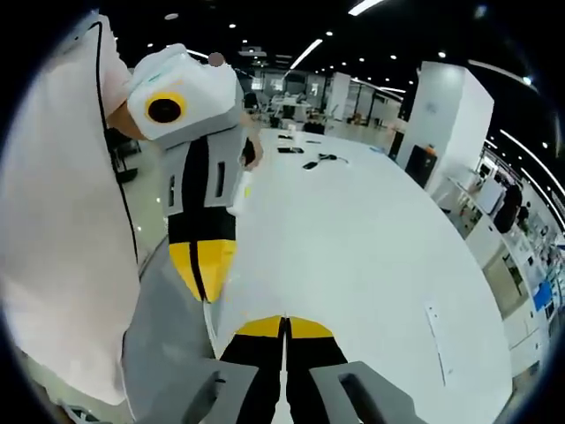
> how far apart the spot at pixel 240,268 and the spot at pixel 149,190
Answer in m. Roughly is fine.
2.50 m.
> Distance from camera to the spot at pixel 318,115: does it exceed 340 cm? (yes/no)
Yes.
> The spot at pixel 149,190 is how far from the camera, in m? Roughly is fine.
2.11 m.
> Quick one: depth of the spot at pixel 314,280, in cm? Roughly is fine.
47 cm.
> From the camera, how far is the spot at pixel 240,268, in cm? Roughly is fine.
47 cm.
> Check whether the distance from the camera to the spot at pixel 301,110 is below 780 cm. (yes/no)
Yes.
